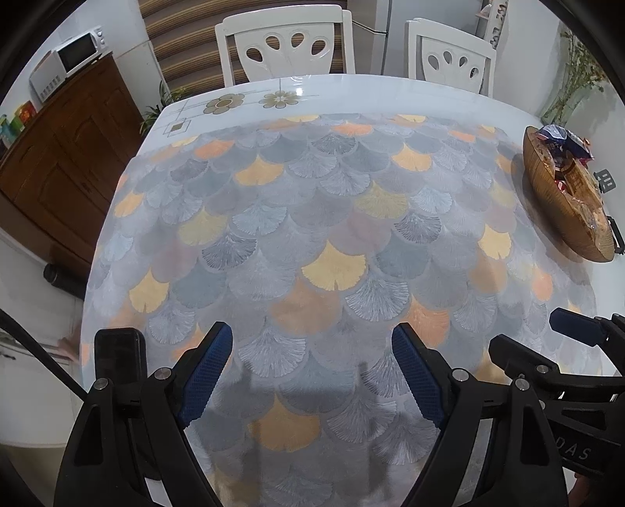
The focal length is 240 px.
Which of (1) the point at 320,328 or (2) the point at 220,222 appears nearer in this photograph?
(1) the point at 320,328

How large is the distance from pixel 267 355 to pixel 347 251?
116mm

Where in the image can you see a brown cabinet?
(66,148)

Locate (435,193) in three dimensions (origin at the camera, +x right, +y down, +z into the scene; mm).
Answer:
(148, -80, 248)

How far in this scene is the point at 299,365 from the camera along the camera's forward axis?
0.180 meters

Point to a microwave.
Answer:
[66,62]

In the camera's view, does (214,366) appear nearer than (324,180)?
Yes

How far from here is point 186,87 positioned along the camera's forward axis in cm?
121.7

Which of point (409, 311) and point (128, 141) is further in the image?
point (128, 141)

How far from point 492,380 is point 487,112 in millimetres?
585

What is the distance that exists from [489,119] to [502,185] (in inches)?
10.42

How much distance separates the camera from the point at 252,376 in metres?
0.176

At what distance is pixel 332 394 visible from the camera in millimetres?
169

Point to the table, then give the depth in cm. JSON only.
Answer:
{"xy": [313, 218], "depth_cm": 23.6}

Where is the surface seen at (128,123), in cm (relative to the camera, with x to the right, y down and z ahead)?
(-117.8, -89.1, 102.7)

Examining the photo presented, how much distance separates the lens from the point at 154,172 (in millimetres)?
279

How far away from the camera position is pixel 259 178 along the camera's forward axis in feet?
0.858

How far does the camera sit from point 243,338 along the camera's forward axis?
0.621 ft

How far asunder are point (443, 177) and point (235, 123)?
1.077 feet

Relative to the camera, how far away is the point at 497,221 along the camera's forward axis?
9.07 inches
